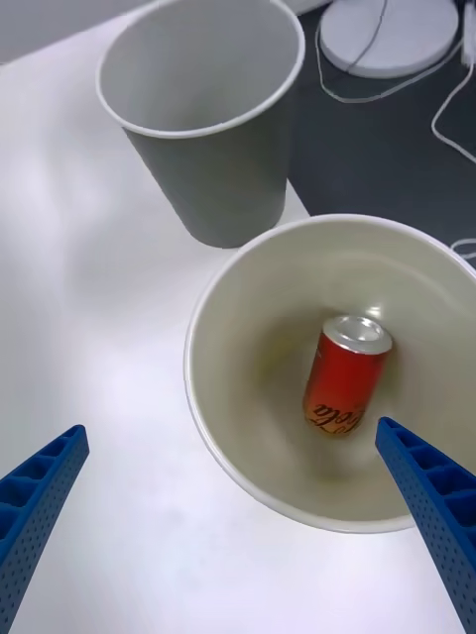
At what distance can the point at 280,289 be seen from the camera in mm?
345

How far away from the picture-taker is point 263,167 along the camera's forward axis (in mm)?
430

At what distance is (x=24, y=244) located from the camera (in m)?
0.629

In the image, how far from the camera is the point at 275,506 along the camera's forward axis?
221 millimetres

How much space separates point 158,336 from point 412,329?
1.082 ft

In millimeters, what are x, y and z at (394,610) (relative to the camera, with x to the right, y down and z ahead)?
(158, 287, 380)

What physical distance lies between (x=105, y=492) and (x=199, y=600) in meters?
0.159

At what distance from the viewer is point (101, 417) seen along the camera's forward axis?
502mm

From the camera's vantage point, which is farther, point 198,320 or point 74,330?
point 74,330

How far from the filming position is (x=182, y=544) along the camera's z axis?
433 millimetres

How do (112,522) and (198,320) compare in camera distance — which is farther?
(112,522)

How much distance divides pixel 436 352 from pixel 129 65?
1.383ft

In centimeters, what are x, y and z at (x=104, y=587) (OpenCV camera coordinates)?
(-14.2, 29.5, 42.4)

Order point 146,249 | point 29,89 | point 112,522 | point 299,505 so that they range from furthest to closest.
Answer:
point 29,89 → point 146,249 → point 112,522 → point 299,505

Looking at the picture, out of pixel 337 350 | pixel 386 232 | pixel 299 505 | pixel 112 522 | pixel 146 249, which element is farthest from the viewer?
pixel 146 249

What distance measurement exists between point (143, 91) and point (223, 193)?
0.477ft

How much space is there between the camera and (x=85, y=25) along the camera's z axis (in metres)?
0.856

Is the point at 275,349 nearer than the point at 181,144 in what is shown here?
No

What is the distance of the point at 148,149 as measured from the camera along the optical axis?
15.26 inches

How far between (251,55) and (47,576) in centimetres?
63.2

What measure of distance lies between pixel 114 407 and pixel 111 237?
27.2cm

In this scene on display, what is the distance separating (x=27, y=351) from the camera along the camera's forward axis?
1.805 ft

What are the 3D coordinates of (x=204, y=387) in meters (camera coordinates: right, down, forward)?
(-0.021, 0.048, 0.279)
